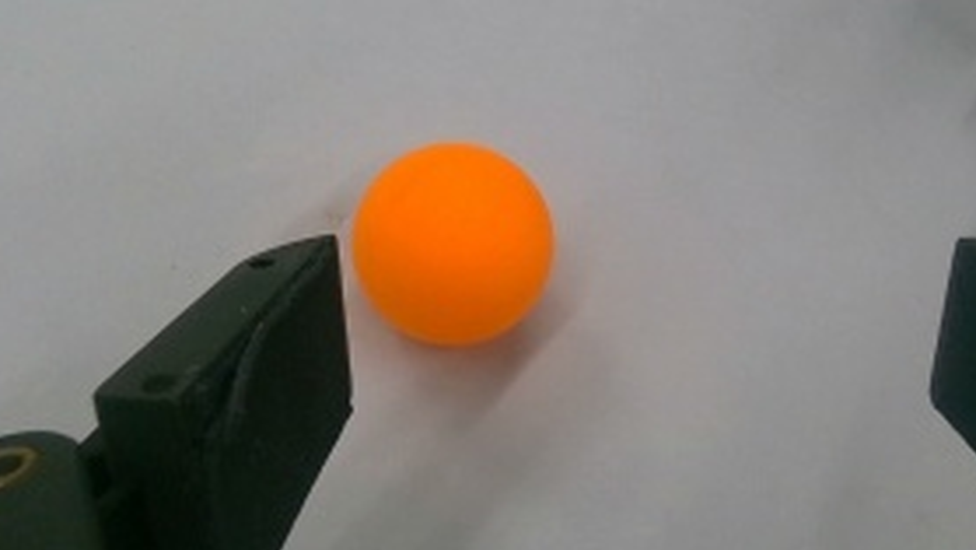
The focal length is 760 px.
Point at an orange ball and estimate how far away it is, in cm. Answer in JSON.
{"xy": [453, 225], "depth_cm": 14.0}
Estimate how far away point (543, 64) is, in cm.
21.2
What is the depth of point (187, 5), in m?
0.195
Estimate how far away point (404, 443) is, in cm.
15.2
